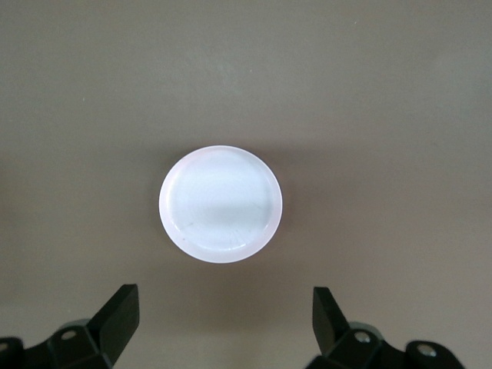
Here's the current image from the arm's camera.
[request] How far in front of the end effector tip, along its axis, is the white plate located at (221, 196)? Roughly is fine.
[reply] Roughly 30cm.
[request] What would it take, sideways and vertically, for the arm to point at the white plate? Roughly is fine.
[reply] 3cm to the left and 1cm up.
